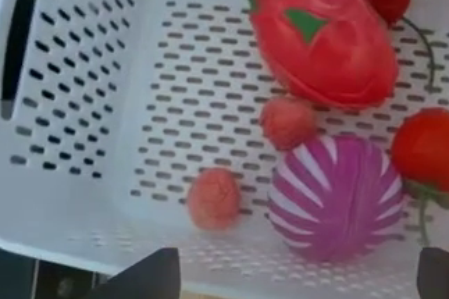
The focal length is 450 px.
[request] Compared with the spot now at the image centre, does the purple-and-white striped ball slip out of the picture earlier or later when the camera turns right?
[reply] later
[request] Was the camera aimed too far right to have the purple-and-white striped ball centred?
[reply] no
